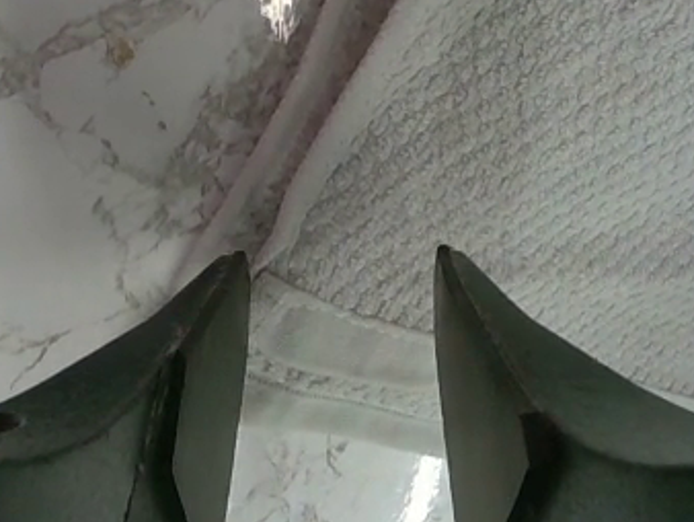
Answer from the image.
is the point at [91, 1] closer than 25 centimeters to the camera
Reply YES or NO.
YES
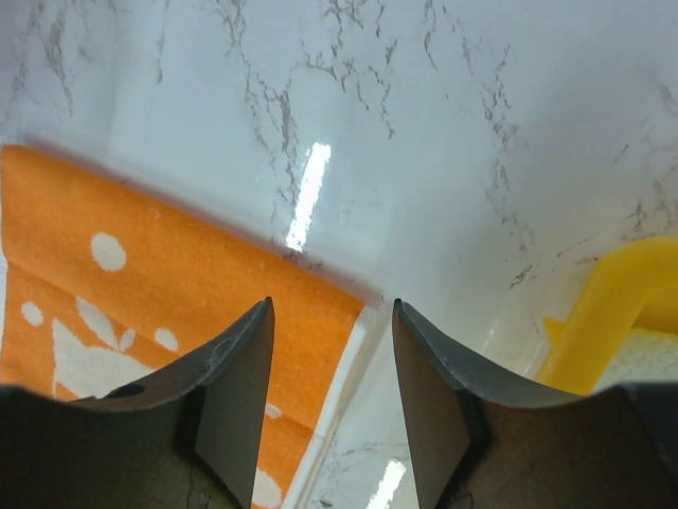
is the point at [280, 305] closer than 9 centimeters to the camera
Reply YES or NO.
NO
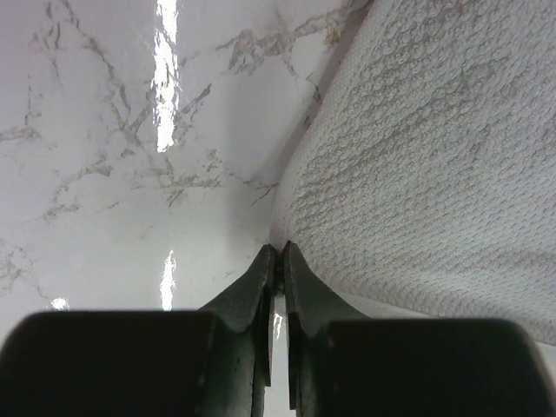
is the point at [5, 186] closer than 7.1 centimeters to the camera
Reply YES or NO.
NO
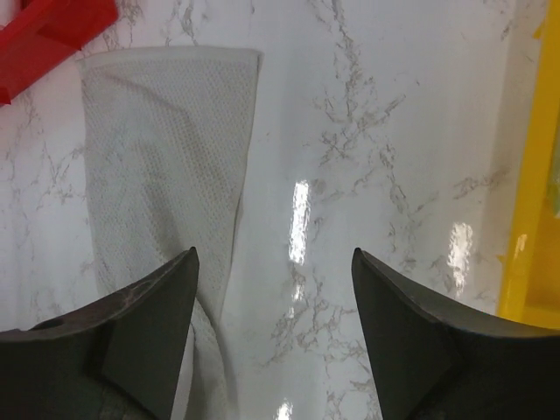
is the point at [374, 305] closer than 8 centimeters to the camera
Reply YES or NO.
NO
